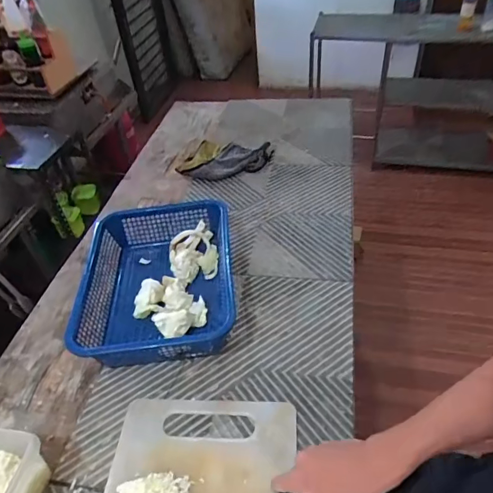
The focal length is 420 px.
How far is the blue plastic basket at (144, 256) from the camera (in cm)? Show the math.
Endpoints: (69, 316), (235, 316)
Physical span: about 29.8 cm
Apparent span = 235 - 69 = 166 px
Depth = focal length * physical span / apparent span = 420 * 29.8 / 166 = 75.4 cm
